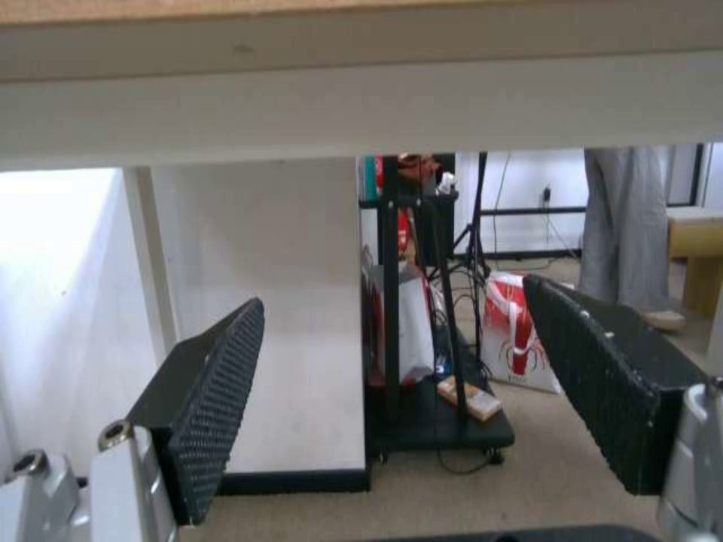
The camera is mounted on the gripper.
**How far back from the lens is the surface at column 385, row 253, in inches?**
About 39.5 inches from the camera.

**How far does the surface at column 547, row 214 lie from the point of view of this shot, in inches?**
Around 114.4 inches.

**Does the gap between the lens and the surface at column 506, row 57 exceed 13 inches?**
nope

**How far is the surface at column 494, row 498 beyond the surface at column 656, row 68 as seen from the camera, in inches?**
28.4 inches behind.

